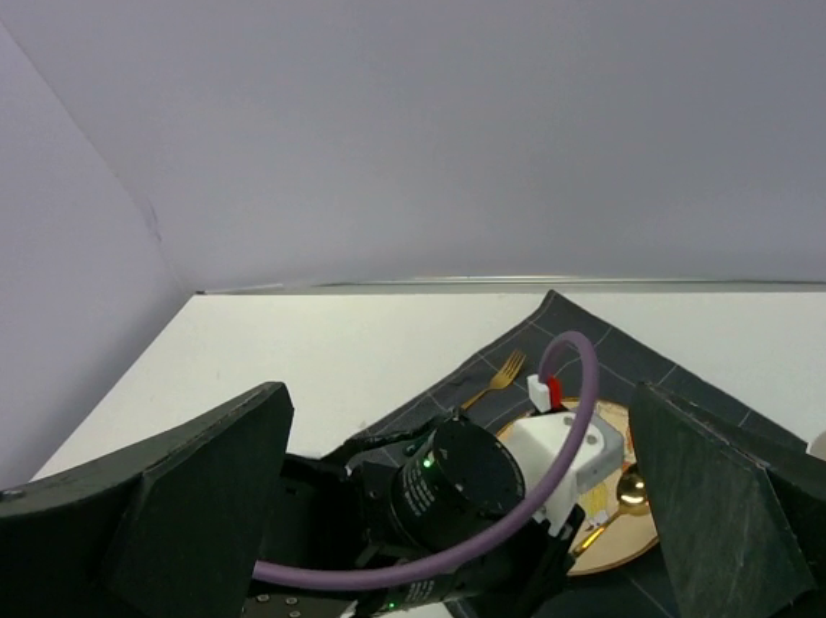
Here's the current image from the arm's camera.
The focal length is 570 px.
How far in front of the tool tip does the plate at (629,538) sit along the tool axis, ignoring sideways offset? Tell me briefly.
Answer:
Around 10 centimeters to go.
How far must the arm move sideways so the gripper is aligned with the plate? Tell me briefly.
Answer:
Estimate: 16 centimeters to the right.
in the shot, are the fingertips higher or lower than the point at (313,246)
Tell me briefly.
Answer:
In the shot, the fingertips appear lower than the point at (313,246).
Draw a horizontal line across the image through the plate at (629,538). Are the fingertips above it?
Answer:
Yes.
